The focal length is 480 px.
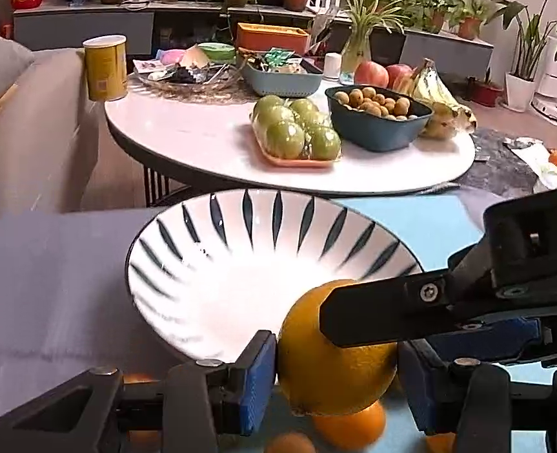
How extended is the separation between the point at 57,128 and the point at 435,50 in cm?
247.9

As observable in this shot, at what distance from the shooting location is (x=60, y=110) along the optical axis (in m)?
0.779

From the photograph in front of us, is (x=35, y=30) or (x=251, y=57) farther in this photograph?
(x=35, y=30)

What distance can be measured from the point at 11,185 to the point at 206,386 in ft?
2.060

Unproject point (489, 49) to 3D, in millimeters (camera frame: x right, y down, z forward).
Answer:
(1341, -1157, 2775)

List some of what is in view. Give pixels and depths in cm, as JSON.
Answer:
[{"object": "yellow can", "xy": [106, 68], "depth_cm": 88.0}, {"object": "round white table", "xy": [204, 145], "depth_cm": 77.8}, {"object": "blue tablecloth", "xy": [11, 300], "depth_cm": 27.5}, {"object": "large yellow-orange citrus fruit", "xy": [327, 365], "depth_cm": 14.0}]

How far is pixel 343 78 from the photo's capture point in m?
1.220

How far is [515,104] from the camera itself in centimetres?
306.9

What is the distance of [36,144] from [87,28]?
1.664m

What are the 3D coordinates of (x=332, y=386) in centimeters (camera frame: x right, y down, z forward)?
(1.6, 4.8, 14.0)

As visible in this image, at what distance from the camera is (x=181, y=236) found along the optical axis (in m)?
0.325

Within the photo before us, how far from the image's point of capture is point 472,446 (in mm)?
68

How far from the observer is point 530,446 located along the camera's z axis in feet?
0.744

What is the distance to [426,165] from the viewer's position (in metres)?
0.834

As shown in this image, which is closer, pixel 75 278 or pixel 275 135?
pixel 75 278

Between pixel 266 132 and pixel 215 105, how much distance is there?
9.54 inches

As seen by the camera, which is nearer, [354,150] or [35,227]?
[35,227]

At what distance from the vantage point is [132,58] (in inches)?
86.68
